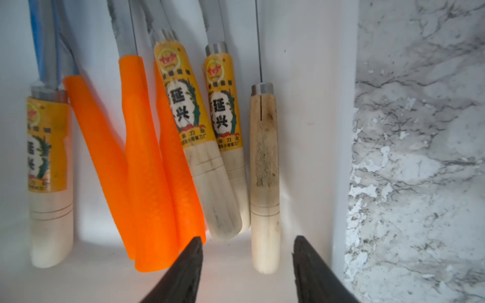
Can you see if the plain wooden-handled sickle seen at [263, 170] is left of the fingertips?
No.
I'm the arm. In my wrist camera, how far is the plain wooden-handled sickle seen at [263, 170] above or below where I'm pointing? Give it in centimetres. Use a full sentence.
In the end effector frame, the vertical misalignment between the approach axis and the plain wooden-handled sickle seen at [263, 170] is 2.3 centimeters up.
Work out how far the plain wooden-handled sickle seen at [263, 170] is from the camera's viewpoint. Give it in centimetres. Use a full sentence.
The plain wooden-handled sickle seen at [263, 170] sits 12.0 centimeters from the camera.
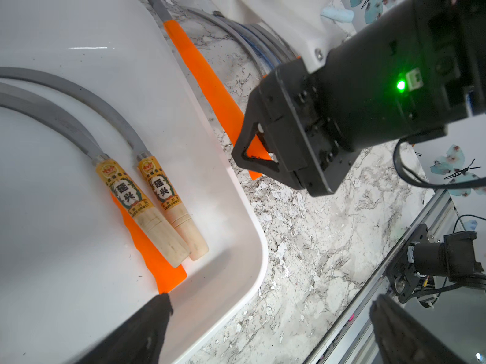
Can you see if the orange handle seen at [161, 272] is left of the fingertips?
Yes.
Work out how far the orange handle seen at [161, 272] is from the camera's viewpoint. Give it in centimetres. Use a full sentence.
The orange handle seen at [161, 272] sits 22.7 centimeters from the camera.
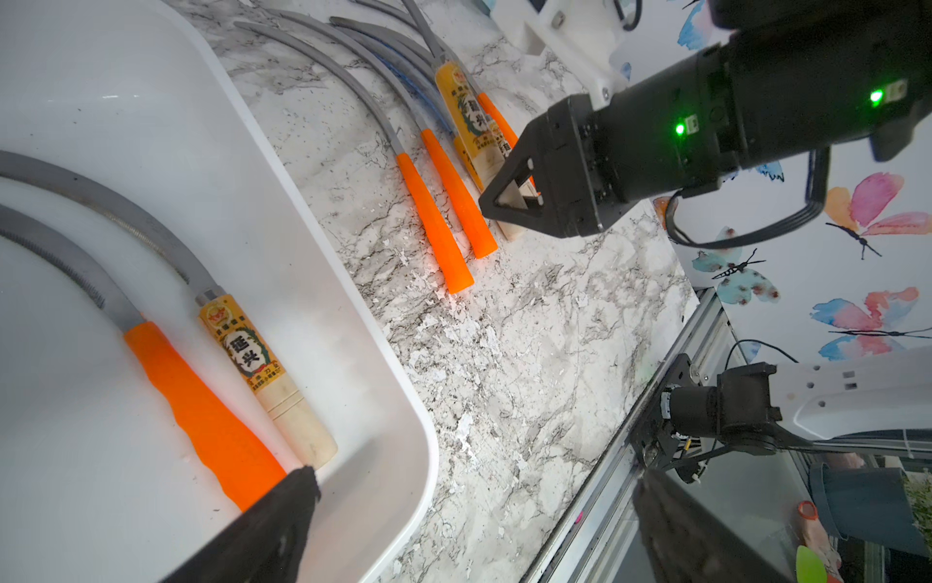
Can you see if the orange sickle seen at [202, 419] is left of the fingertips?
Yes.
Work out how far the orange sickle seen at [202, 419] is from the camera's viewpoint. Give it in centimetres. Use a full sentence.
The orange sickle seen at [202, 419] sits 20.3 centimeters from the camera.
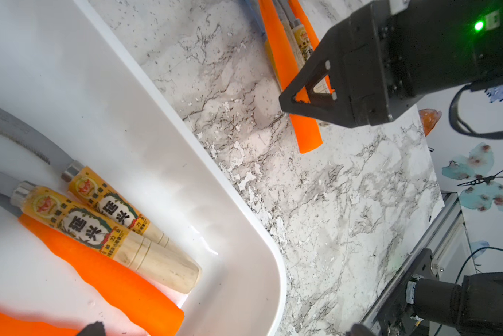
Can you see if the white tray seen at [132, 97] is left of the fingertips?
Yes.
Work out how far the white tray seen at [132, 97] is from the camera's viewpoint. Give it in centimetres. Use a full sentence.
The white tray seen at [132, 97] sits 17.0 centimeters from the camera.
